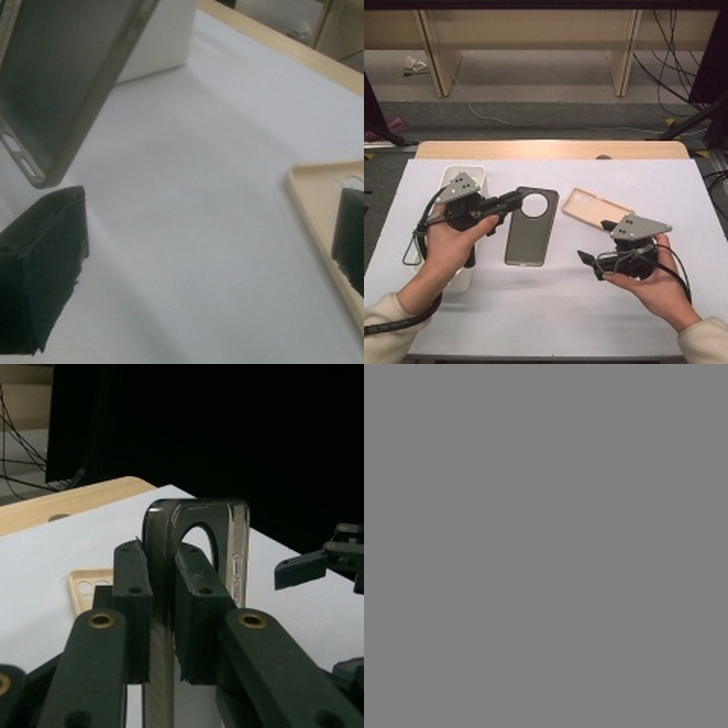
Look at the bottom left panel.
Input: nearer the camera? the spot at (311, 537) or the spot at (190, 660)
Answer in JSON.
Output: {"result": "spot at (190, 660)"}
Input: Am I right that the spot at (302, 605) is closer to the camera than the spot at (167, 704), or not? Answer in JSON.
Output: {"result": false}
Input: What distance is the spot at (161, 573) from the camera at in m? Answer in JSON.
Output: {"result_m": 0.103}
